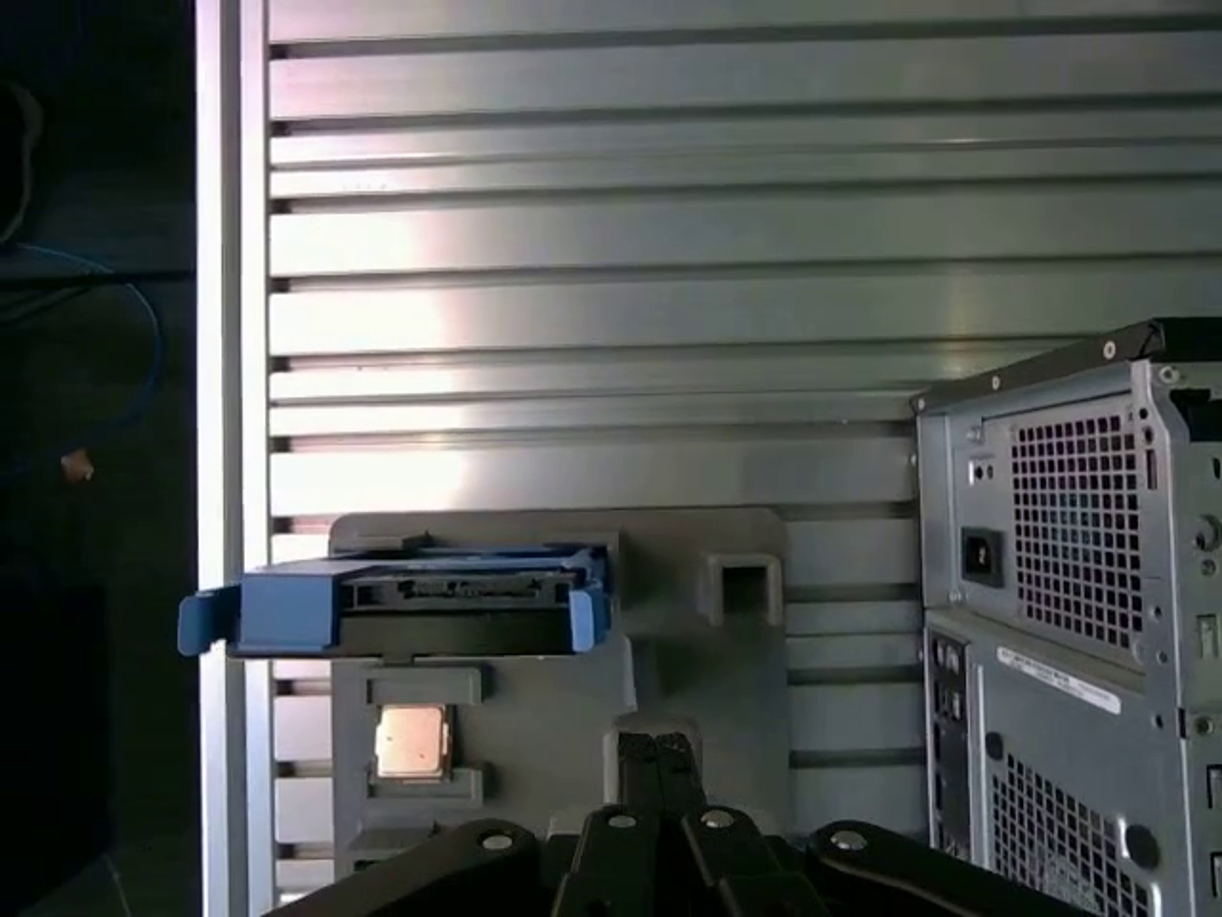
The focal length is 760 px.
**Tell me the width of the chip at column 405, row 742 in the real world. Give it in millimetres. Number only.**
34

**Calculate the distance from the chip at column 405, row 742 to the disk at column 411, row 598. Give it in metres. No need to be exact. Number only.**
0.17

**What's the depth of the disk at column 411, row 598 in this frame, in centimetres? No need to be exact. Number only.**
21

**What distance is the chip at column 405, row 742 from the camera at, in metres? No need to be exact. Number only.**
0.35

